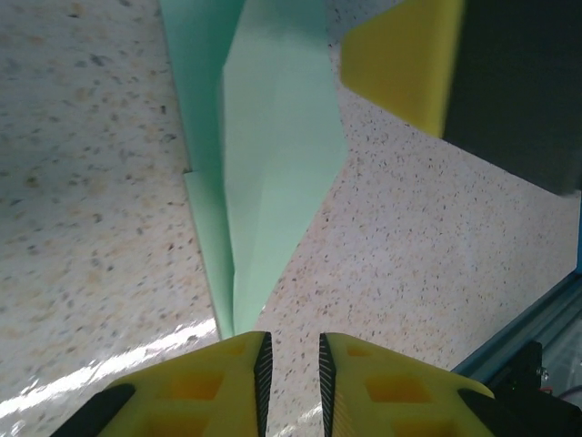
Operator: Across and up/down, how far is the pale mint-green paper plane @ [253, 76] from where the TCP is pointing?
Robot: left: 0.022 meters, up: 0.055 meters
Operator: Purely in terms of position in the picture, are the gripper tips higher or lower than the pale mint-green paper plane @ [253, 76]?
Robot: lower
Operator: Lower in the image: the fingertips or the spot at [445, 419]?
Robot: the spot at [445, 419]
